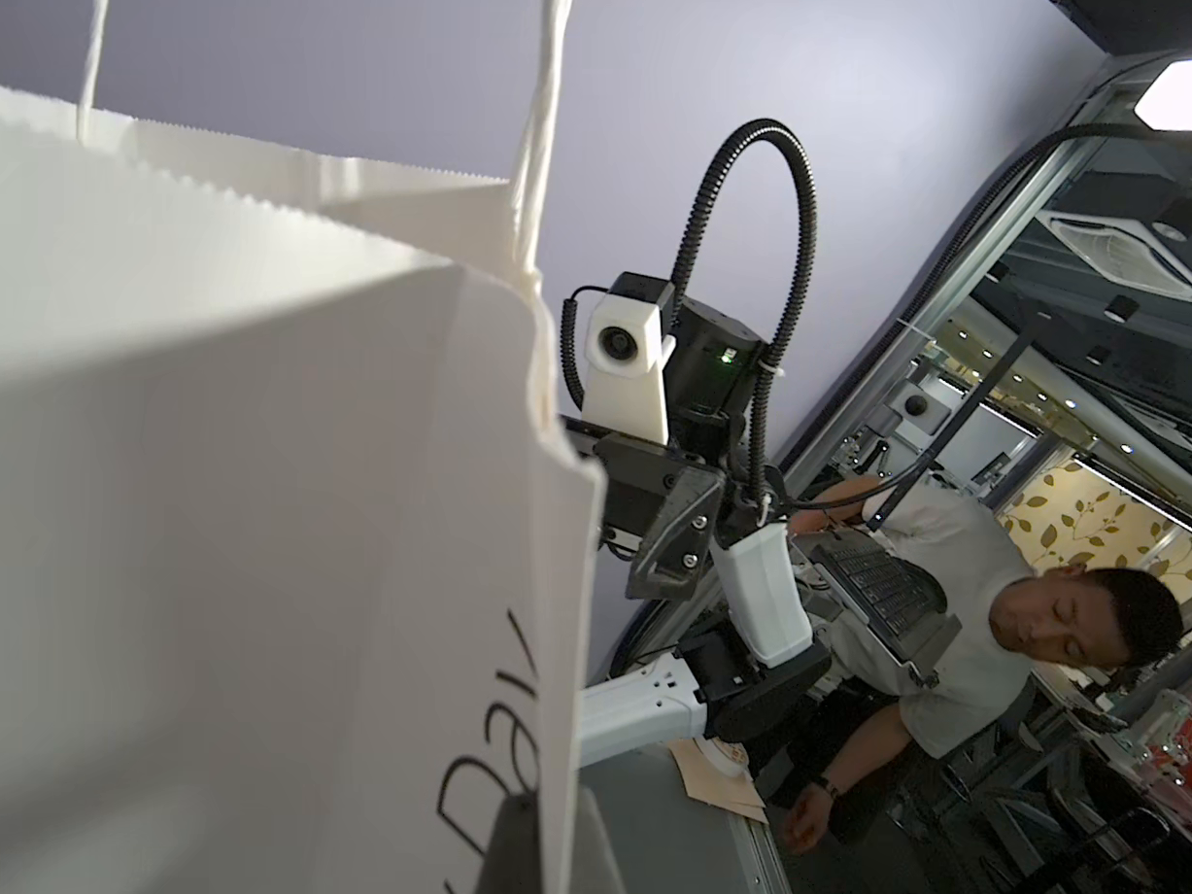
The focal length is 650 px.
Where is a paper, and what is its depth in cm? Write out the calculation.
Position in the image: (724, 791)
Edge pixels: (674, 757), (766, 815)
Apparent size = √((766 - 674)² + (815 - 757)²) = 109 px
Actual size ≈ 16.6 cm
Depth = focal length · actual size / apparent size = 650 · 16.6 / 109 = 99.0 cm
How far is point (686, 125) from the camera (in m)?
0.671
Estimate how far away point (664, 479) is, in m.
0.315
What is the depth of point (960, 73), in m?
0.657
